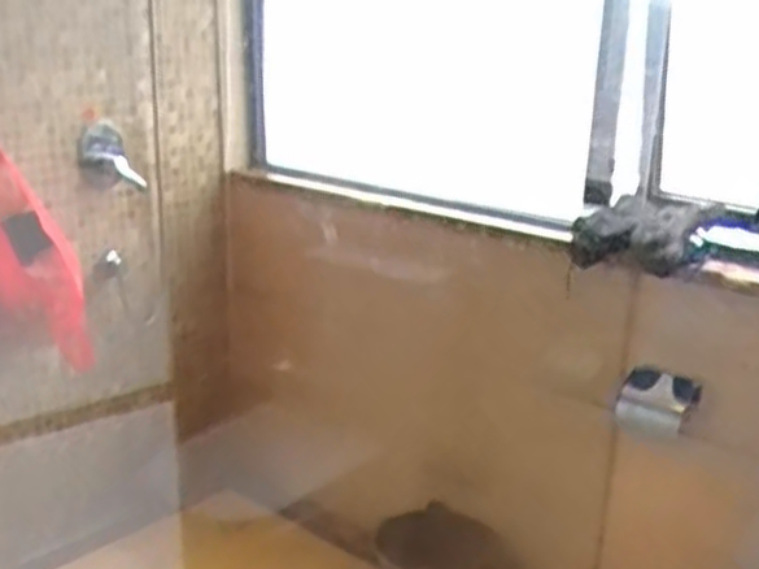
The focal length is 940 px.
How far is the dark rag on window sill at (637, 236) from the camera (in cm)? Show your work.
Endpoints: (571, 263), (722, 210)
Physical span ≈ 24.3 cm
Span in pixels = √((722 - 571)² + (263 - 210)²) = 160 px
Depth = focal length × physical span / span in pixels = 940 × 24.3 / 160 = 142.8 cm
